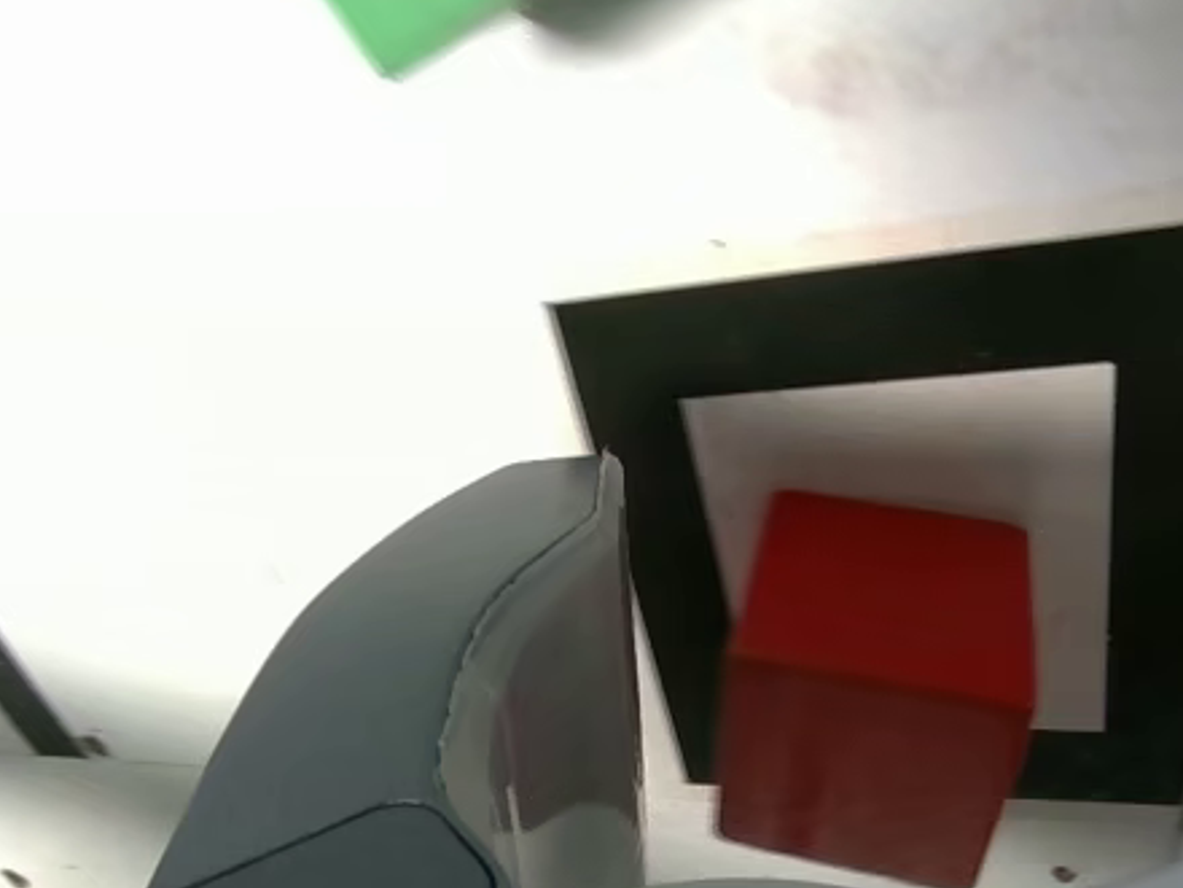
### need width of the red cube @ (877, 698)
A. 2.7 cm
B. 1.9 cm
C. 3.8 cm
C

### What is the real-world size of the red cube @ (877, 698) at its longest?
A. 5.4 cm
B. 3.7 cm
A

